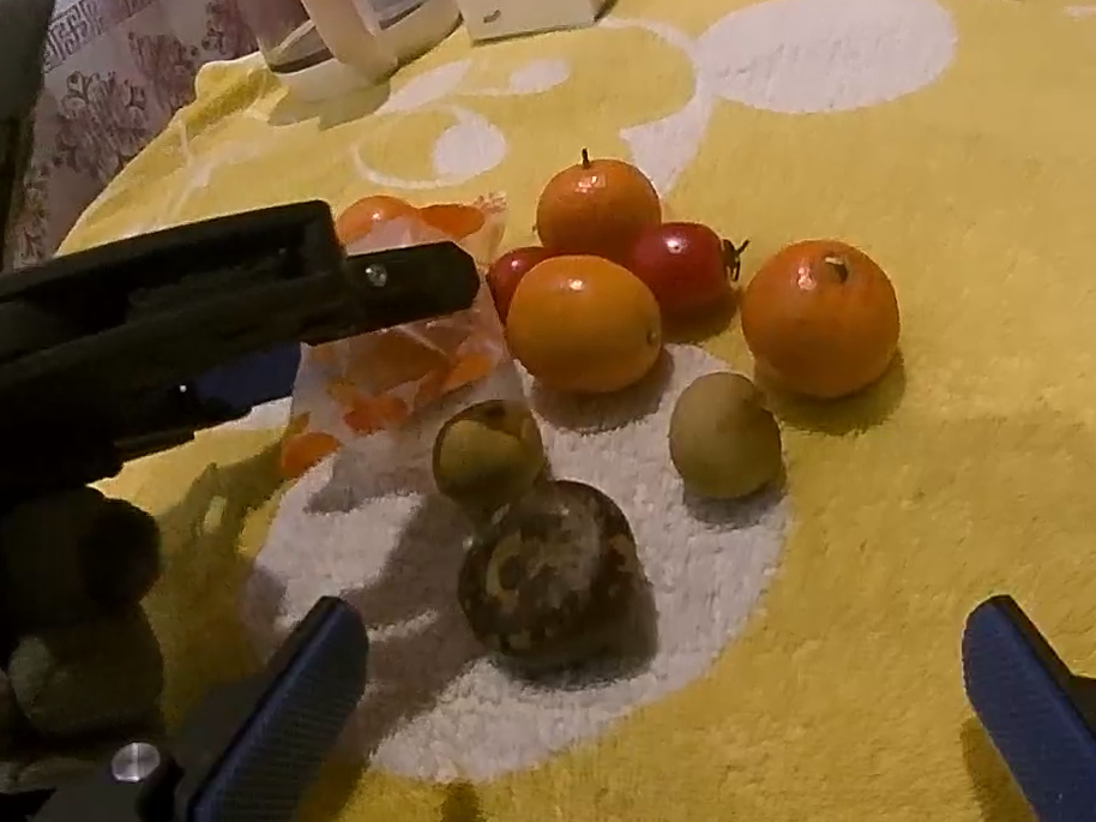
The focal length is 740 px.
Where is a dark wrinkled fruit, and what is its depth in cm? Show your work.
Position in the image: (547, 585)
Endpoints: (525, 494), (572, 665)
Apparent size = sqrt((572 - 525)^2 + (665 - 494)^2) = 177 px
True size: about 3.8 cm
Depth = focal length * true size / apparent size = 740 * 3.8 / 177 = 15.9 cm
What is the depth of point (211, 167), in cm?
41.3
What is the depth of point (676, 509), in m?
0.178
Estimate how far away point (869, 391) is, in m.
0.187
